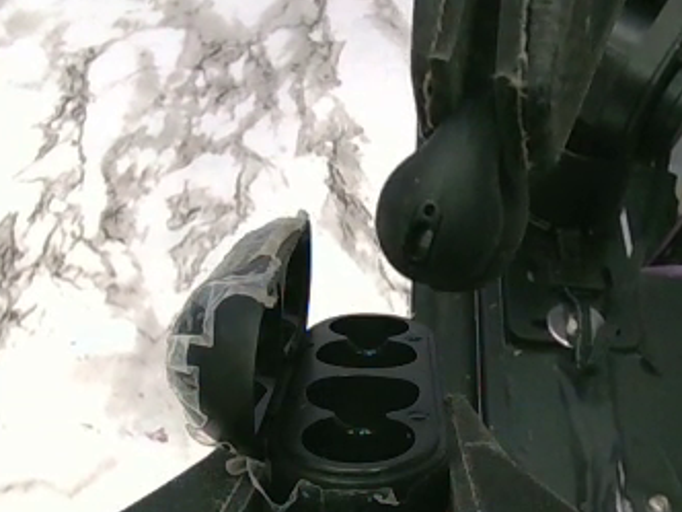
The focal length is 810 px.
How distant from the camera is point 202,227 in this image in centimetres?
43.0

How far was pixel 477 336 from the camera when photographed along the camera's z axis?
1.311ft

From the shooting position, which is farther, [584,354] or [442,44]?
[584,354]

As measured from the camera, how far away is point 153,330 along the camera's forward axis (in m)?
0.39

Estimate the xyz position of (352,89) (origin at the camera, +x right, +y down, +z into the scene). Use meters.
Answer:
(0.008, -0.104, 0.515)

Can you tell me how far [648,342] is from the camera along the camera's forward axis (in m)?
0.40

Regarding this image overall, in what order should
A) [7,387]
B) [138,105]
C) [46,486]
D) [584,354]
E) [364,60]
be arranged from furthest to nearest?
[364,60]
[138,105]
[584,354]
[7,387]
[46,486]

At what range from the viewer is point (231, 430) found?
0.318 ft

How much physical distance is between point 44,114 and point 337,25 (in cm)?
20.1

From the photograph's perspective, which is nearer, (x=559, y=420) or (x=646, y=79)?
(x=646, y=79)

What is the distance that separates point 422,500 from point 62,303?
32.6 cm

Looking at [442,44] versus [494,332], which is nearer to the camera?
[442,44]

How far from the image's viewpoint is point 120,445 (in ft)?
1.13

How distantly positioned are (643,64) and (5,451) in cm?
31.0

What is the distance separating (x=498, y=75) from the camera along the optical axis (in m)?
0.07

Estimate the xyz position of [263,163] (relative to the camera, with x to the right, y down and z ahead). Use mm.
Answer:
(-43, -51, 464)

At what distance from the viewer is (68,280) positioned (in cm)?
40.0

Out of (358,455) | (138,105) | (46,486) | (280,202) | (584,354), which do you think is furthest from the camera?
(138,105)

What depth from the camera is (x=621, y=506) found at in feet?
1.11

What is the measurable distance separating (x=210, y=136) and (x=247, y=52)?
8.4 centimetres

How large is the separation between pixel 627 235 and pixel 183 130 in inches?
10.25

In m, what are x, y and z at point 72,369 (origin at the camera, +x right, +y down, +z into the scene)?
(-0.120, 0.051, 0.367)

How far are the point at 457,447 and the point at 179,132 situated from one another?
392mm
